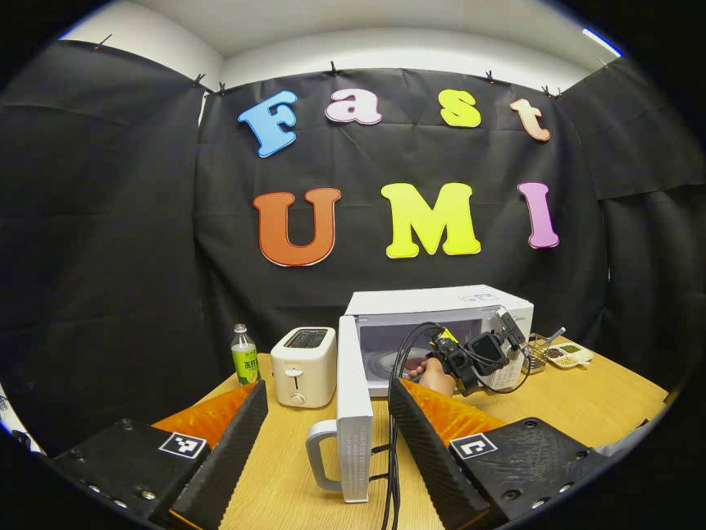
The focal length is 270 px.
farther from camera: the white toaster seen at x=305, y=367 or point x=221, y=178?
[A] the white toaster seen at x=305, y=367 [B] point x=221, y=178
B

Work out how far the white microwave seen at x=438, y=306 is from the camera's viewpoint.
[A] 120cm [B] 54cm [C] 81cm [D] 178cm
B

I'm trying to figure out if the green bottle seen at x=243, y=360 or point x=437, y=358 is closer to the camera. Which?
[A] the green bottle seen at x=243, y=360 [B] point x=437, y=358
B

